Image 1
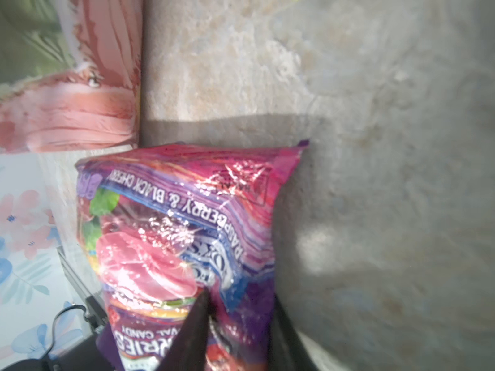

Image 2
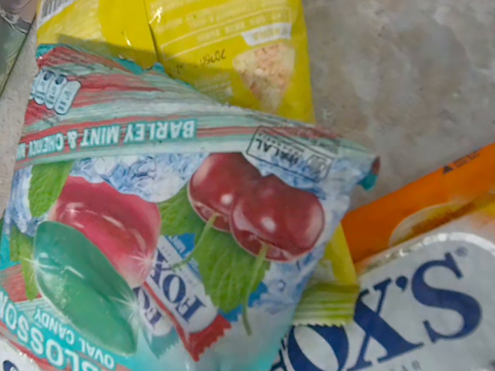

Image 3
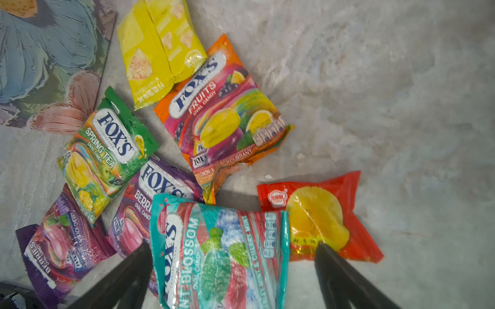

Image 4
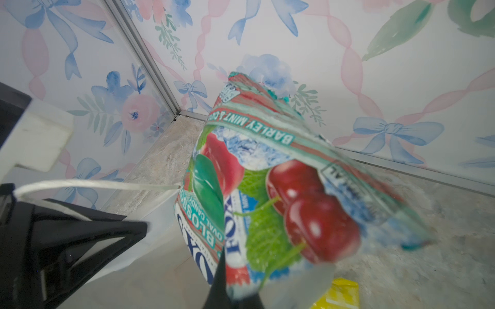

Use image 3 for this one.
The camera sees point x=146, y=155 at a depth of 0.241 m.
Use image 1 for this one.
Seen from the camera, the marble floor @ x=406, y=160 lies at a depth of 0.057 m.
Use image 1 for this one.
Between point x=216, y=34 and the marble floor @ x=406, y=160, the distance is 0.078 m.
